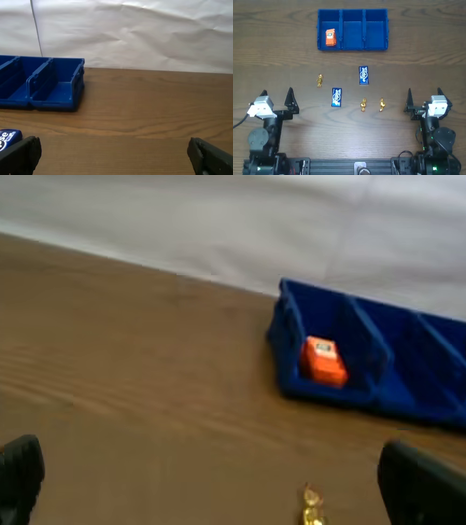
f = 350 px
In gripper coordinates, the offset from the fingertips to the gold candy at (311, 506) is 83 mm to the right, 187 mm down and 130 mm forward.
The Euclidean distance from the gripper fingertips to the tray at (426, 380) is 431 mm.
